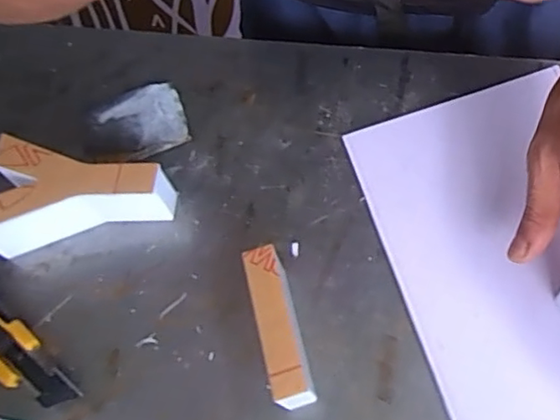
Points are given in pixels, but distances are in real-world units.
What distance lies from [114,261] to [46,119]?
137 mm

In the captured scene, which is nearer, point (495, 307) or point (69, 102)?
point (495, 307)

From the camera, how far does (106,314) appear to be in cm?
39.5

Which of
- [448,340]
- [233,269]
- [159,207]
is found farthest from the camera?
[159,207]

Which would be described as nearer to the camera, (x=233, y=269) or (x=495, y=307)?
(x=495, y=307)

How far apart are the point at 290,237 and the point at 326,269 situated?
32mm

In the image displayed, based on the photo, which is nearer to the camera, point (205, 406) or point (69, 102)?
point (205, 406)

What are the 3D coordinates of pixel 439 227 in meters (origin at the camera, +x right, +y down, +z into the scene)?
(0.102, 0.012, 0.377)

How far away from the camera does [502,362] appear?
1.109ft

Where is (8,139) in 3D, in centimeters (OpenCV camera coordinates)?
(-17.5, -4.8, 41.1)

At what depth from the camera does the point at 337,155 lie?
0.412 metres

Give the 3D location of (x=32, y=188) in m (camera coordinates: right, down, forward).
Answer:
(-0.151, -0.015, 0.391)

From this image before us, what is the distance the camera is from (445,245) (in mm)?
372

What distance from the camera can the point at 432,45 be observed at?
1.624ft

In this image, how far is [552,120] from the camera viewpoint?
1.000 ft

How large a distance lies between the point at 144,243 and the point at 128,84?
0.133 meters

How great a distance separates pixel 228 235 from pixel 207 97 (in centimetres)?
11.4

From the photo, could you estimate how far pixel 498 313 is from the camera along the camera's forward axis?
0.349 metres

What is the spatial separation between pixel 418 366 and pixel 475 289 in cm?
5.7

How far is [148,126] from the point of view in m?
0.442

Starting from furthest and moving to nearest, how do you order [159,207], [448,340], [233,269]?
[159,207]
[233,269]
[448,340]

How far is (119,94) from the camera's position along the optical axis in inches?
18.19

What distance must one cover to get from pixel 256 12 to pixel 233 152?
0.501 feet
